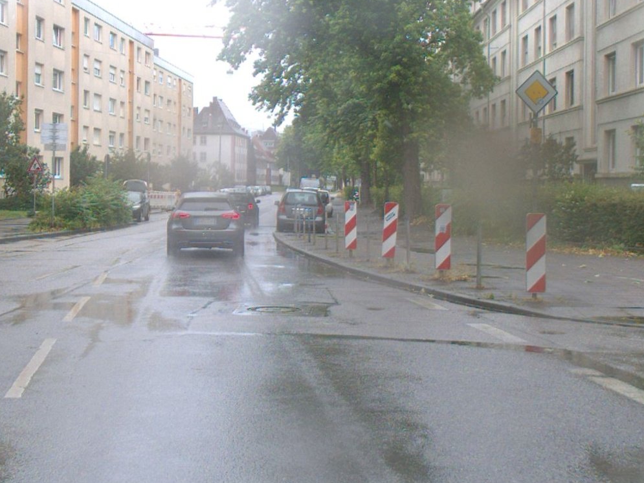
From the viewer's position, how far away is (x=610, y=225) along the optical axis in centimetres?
2352

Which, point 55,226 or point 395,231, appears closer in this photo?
point 395,231

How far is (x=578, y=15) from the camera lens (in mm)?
48962

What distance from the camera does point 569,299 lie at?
14.1 meters

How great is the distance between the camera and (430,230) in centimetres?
1711

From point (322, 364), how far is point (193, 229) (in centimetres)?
395

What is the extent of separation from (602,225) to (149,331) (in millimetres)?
15196

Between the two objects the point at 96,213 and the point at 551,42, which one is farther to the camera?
the point at 551,42

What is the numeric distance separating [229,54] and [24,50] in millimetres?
21995

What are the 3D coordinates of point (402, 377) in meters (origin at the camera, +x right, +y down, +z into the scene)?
(1.26, 2.05, 16.97)

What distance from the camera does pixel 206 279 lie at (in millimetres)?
22899

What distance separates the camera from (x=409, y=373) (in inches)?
667

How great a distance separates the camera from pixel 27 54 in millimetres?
61560

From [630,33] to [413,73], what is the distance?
8778 millimetres

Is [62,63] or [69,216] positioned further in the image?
[62,63]

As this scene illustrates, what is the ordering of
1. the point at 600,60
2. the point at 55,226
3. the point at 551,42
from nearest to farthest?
the point at 55,226, the point at 600,60, the point at 551,42

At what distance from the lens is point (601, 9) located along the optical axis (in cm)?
4501

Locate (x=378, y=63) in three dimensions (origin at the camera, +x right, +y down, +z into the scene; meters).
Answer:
(2.15, -6.39, 39.44)

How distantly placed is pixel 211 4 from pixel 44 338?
110 feet

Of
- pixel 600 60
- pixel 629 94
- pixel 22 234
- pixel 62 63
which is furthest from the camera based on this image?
pixel 62 63

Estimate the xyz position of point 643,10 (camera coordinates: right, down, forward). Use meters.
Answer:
(11.80, -8.13, 39.34)

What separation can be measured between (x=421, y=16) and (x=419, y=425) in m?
26.9

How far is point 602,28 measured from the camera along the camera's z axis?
44877mm
